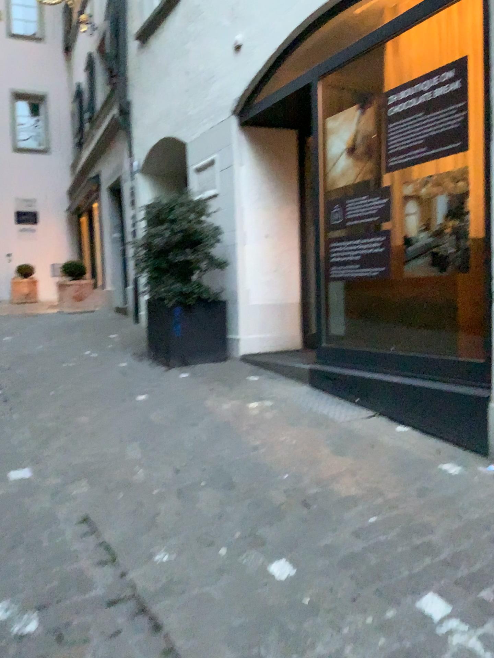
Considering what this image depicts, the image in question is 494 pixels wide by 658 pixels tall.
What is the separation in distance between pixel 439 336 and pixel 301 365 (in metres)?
1.47

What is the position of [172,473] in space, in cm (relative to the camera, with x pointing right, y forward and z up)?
(-37, 277, -77)

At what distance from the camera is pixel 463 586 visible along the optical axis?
1.90 metres

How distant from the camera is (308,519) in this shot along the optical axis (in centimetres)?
232

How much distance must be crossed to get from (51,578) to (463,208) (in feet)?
9.05

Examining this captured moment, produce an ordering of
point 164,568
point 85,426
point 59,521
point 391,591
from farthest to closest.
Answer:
point 85,426
point 59,521
point 164,568
point 391,591

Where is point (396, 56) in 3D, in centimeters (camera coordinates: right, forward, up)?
(96, 347, 169)

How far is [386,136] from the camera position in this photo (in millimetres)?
3453

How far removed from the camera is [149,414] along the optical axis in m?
3.65

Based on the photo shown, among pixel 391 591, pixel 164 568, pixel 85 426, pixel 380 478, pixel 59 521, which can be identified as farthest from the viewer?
pixel 85 426

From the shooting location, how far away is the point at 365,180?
3.82 m

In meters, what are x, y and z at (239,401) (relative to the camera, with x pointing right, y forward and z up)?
(-0.05, 3.88, -0.56)

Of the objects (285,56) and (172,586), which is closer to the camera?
(172,586)

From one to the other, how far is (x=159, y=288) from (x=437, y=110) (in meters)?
2.75

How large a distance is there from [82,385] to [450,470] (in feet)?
8.95

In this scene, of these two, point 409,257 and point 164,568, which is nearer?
point 164,568

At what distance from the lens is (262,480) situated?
2674 millimetres

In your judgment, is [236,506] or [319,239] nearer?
[236,506]

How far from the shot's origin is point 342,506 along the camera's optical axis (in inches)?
95.4

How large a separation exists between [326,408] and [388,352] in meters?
0.56

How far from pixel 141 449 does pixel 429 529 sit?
1577 mm

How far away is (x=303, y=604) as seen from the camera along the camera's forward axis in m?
1.80

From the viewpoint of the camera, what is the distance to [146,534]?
2.22 m
